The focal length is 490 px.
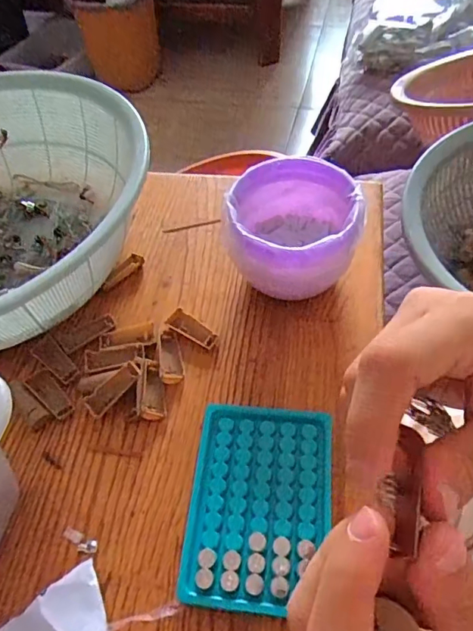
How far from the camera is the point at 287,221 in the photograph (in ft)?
1.562

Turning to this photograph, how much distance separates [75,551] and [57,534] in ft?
0.061

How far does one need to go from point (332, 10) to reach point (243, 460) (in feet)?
6.412

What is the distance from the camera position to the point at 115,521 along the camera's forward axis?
35.2 centimetres

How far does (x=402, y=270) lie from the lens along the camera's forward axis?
58.2cm

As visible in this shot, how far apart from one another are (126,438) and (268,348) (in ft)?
0.448

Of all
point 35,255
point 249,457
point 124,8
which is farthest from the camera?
point 124,8

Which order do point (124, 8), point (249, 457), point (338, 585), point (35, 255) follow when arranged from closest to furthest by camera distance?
1. point (338, 585)
2. point (249, 457)
3. point (35, 255)
4. point (124, 8)

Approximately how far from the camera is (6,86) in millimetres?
502

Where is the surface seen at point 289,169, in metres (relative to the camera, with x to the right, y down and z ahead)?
(0.047, -0.129, 0.431)

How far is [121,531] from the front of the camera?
34.9cm

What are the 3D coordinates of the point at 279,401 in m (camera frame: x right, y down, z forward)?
(0.034, 0.068, 0.394)

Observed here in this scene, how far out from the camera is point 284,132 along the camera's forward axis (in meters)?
1.542

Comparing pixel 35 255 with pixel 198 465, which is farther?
pixel 35 255

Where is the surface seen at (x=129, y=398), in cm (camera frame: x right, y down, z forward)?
(-8.6, 6.7, 39.8)

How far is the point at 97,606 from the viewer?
0.321 metres

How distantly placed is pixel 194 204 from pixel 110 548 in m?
0.341

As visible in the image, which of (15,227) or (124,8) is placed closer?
(15,227)

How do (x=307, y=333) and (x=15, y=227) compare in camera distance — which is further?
(x=15, y=227)

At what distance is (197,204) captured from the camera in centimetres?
53.1

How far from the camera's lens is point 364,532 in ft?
0.438

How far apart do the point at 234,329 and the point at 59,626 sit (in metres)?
0.243

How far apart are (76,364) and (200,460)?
0.137 meters
